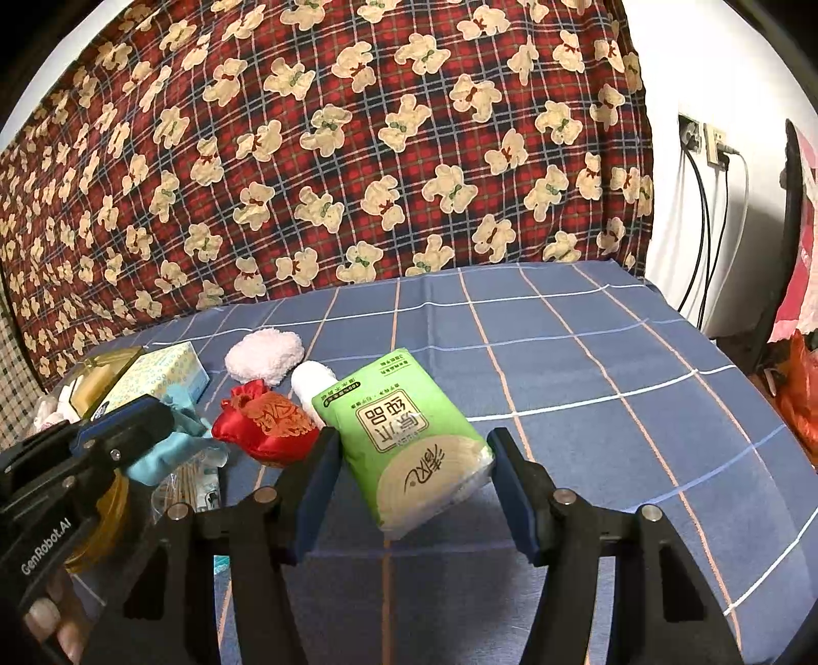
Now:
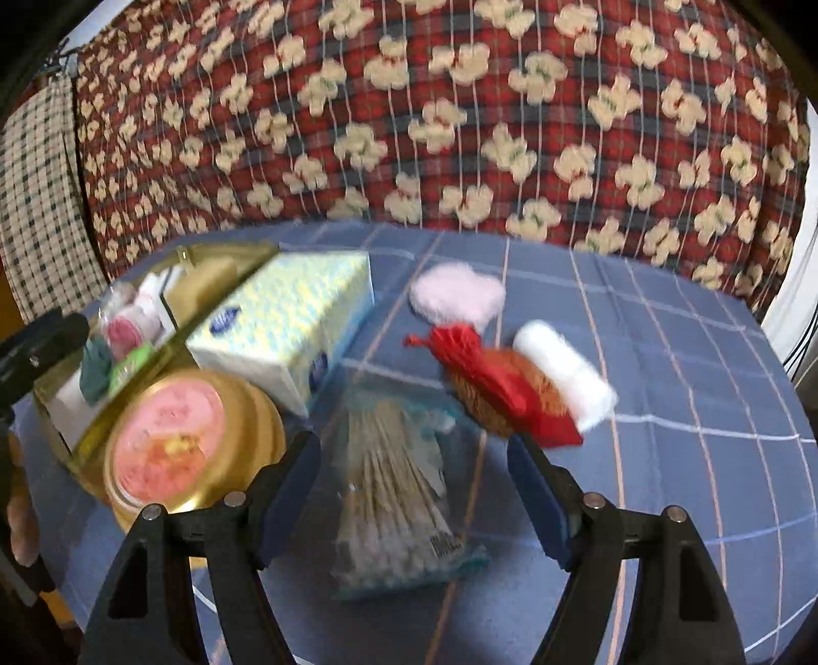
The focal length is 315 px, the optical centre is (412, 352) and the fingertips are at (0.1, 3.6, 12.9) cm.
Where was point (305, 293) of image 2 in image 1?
[142, 383]
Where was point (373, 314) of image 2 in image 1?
[207, 387]
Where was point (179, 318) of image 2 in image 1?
[82, 416]
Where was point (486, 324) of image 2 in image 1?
[283, 374]
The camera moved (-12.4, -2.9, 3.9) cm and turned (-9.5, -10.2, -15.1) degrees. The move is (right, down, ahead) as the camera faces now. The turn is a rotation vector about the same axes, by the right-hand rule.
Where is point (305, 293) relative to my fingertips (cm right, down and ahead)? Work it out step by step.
Match in image 1: (142, 383)
Lens distortion: too large to triangulate
Estimated depth ≈ 19.6 cm
Right of the camera ≈ -7.0 cm
Down from the camera ≈ -3.8 cm
From the fingertips = (right, down, depth) - fingertips = (-7.0, -3.8, 19.6) - (0.1, 3.6, 12.9) = (-7.1, -7.4, 6.7) cm
Between the fingers? no
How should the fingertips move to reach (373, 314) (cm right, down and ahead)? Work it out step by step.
Match in image 1: (207, 387)
Lens distortion: too large to triangulate
Estimated depth ≈ 27.1 cm
Right of the camera = (x - centre x) · depth / focal length = (373 - 412) · 27.1 / 315 = -3.4 cm
Down from the camera = (y - centre y) · depth / focal length = (314 - 352) · 27.1 / 315 = -3.3 cm
From the fingertips = (right, down, depth) - fingertips = (-3.4, -3.3, 27.1) - (0.1, 3.6, 12.9) = (-3.5, -6.9, 14.2) cm
Between the fingers? no
